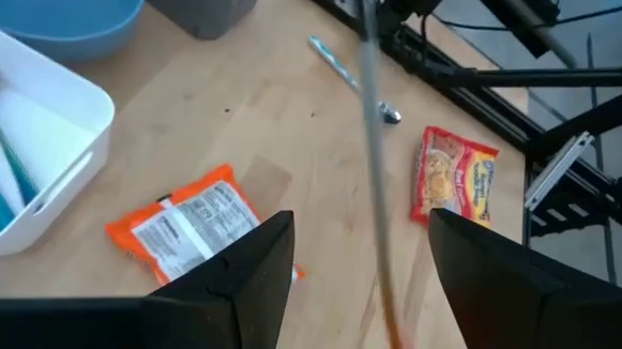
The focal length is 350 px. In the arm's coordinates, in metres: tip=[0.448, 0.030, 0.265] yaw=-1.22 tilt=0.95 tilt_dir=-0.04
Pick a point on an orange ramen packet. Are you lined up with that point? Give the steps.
Orange ramen packet: pixel (456, 161)
Going straight down, the gripper lands at: (205, 304)
Gap right in the image: about 0.298 m
Gap up in the image: about 0.194 m
Image right, in the arm's axes = (cos(yaw), sin(yaw)) = (cos(-1.22), sin(-1.22)) = (0.344, -0.939)
Image up, in the arm's axes = (-sin(yaw), cos(yaw)) = (0.939, 0.344)
Move = gap right * image right + gap up * image up = 0.298 * (0.344, -0.939) + 0.194 * (0.939, 0.344) = (0.285, -0.213) m
Goal = tip + move = (0.448, 0.030) + (0.285, -0.213) = (0.733, -0.183) m
Distance to move = sqrt(0.285^2 + (-0.213)^2) = 0.356 m
Lined up (within 0.02 m)? 0.356 >= 0.02, so no
